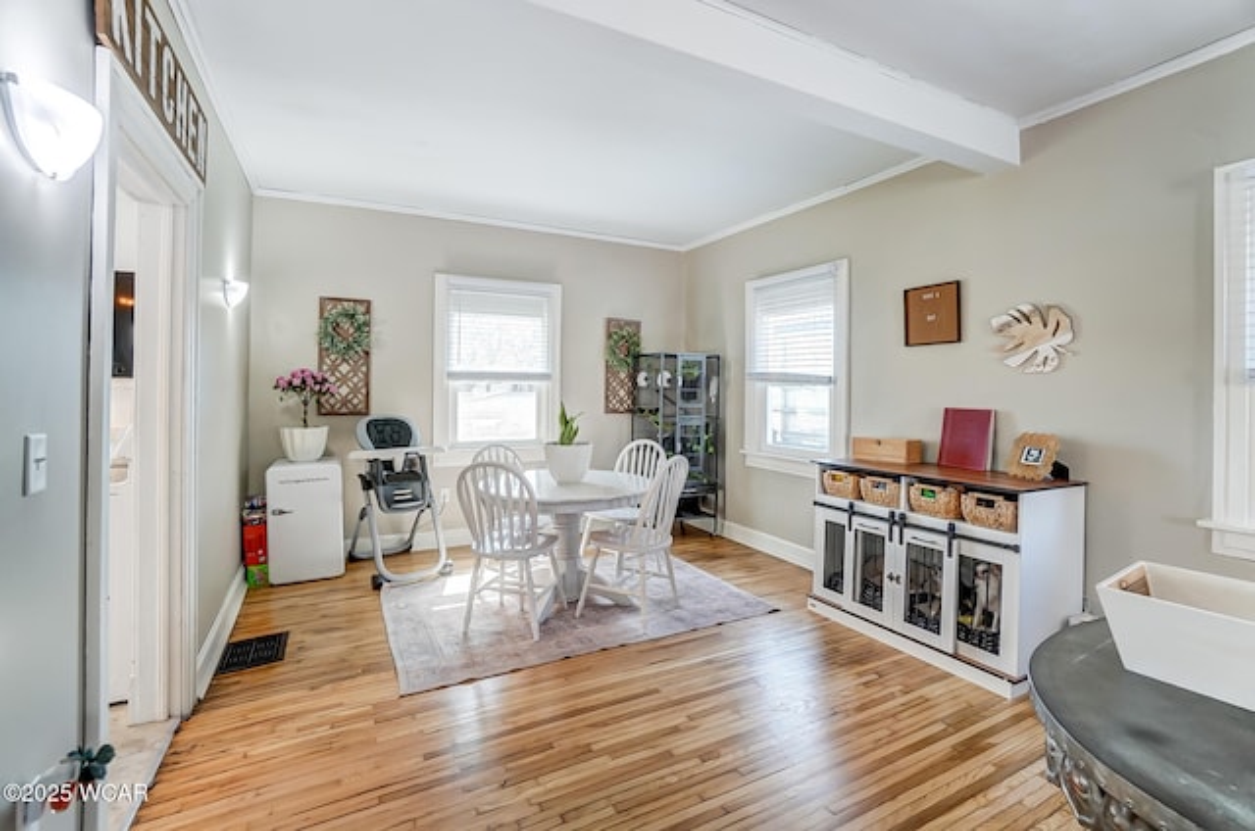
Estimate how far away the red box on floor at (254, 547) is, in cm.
382.2
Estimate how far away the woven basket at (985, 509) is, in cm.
263.1
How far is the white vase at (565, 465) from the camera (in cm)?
351.0
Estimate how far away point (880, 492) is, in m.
3.143
